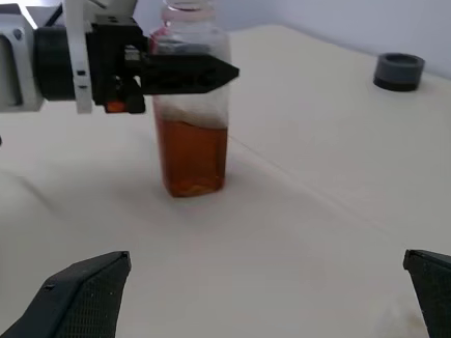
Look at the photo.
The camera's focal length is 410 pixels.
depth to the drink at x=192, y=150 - 33.9 cm.
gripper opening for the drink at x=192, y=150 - 5.6 cm.
